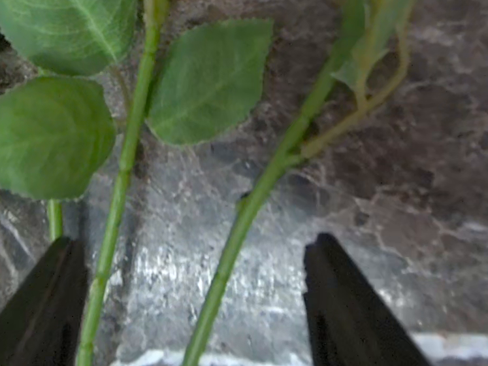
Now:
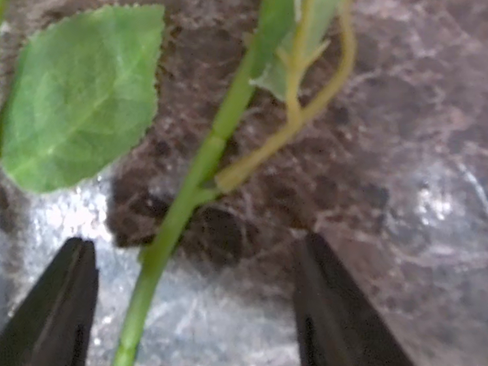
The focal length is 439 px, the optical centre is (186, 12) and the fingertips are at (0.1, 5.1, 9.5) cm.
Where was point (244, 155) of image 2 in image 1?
[322, 133]
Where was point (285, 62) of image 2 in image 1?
[357, 60]
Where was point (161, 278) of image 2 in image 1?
[250, 226]
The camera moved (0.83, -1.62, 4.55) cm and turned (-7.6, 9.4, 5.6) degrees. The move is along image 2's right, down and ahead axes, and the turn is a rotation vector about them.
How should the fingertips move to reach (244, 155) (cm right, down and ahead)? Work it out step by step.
In image 1: (322, 133)
Lens distortion: small
Corrected for the turn = (322, 133) rotated by (7.6, -9.4, -5.6) degrees = (251, 59)
Shift in y = 59 − 155 = -96 px
Pixels from centre = 59 − 12 = 47 px
Depth = (focal length × move down − pixels from centre × move ahead) ÷ shift = (439 × (-1.62) − 47 × 4.55) ÷ (-96) = (-711.18 − 213.85) ÷ (-96) = -925.03 ÷ (-96) = 9.6 cm
Right of the camera ≈ 1.3 cm
Down from the camera ≈ 2.9 cm
Offset = (right, down, depth) − fingertips = (1.3, 2.9, 9.6) − (0.1, 5.1, 9.5) = (1.2, -2.2, 0.1) cm
Is that point where the fingertips would close? no
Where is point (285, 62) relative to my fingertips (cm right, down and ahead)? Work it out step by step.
In image 1: (357, 60)
Lens distortion: small
Corrected for the turn = (357, 60) rotated by (7.6, -9.4, -5.6) degrees = (279, -12)
Shift in y = -12 − 62 = -74 px
Pixels from centre = -12 − 12 = -24 px
Depth = (focal length × move down − pixels from centre × move ahead) ÷ shift = (439 × (-1.62) − (-24) × 4.55) ÷ (-74) = (-711.18 − (-109.2)) ÷ (-74) = -601.98 ÷ (-74) = 8.1 cm
Right of the camera = (x − centre x) × depth ÷ focal length = (285 − 186) × 8.1 ÷ 439 = 1.8 cm
Down from the camera = (y − centre y) × depth ÷ focal length = (62 − 12) × 8.1 ÷ 439 = 0.9 cm
Offset = (right, down, depth) − fingertips = (1.8, 0.9, 8.1) − (0.1, 5.1, 9.5) = (1.7, -4.2, -1.4) cm
Is that point where the fingertips would close? no
